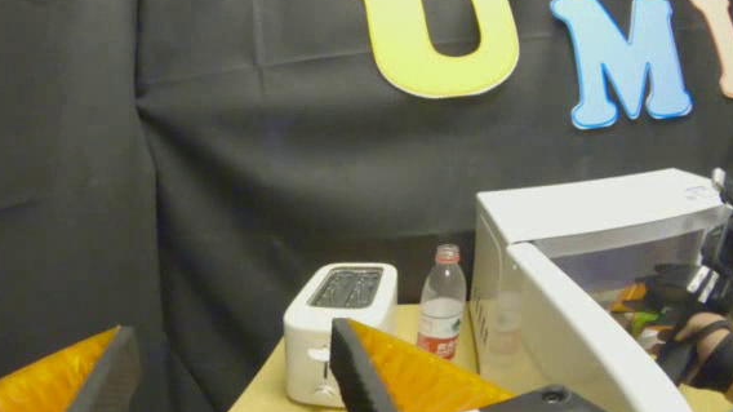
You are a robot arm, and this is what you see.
1. hey which is further back, the spot at x=226, y=51 or the spot at x=444, y=333
spot at x=226, y=51
2. i need the depth for the spot at x=368, y=1
(in centimetres) Number only.
77.2
3. Give me the depth of the spot at x=154, y=49. (in centimetres) Number only.
77.5
4. What depth would a depth sensor at the camera report for the spot at x=509, y=7? (in centimetres) Number only.
74.9
5. Now find how far the spot at x=124, y=175 is from the spot at x=226, y=51. (in centimetres) Number only.
37.8
